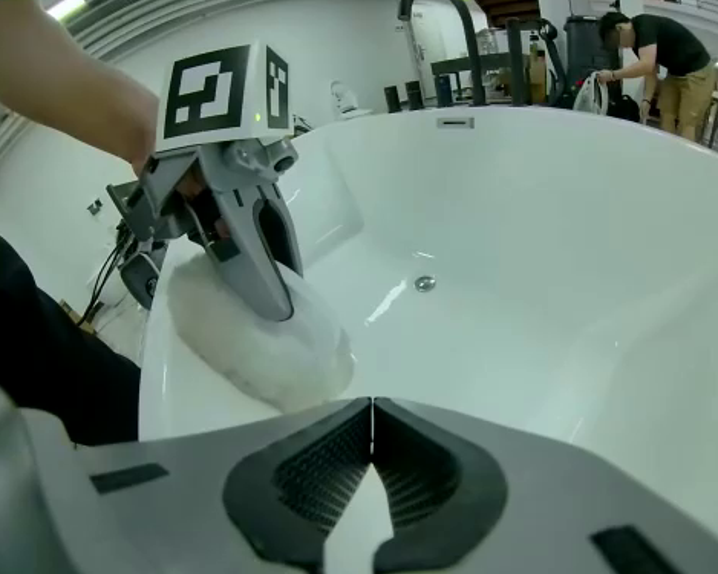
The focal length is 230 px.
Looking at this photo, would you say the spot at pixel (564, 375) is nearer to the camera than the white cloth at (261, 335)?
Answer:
no
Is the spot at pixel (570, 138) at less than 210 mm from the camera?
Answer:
no
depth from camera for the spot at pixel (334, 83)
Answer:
279.8 cm
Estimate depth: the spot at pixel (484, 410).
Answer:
40.5 cm
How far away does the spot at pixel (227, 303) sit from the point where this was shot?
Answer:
15.9 cm
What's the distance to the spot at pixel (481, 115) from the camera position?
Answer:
40.5 cm
